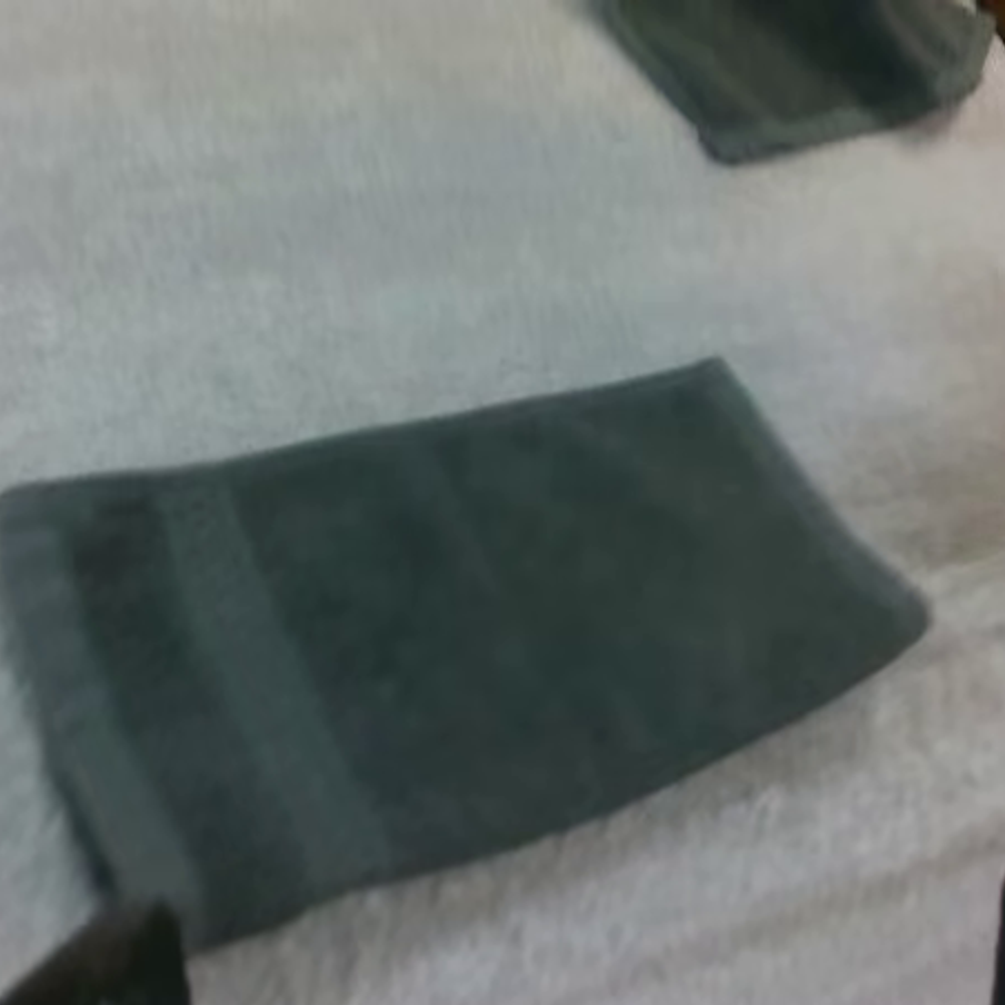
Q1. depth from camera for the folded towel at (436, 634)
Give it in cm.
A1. 42.2 cm

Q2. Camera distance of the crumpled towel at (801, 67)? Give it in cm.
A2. 57.9 cm

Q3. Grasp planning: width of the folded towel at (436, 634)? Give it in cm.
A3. 13.9 cm

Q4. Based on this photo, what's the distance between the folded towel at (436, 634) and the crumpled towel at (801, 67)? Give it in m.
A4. 0.315 m

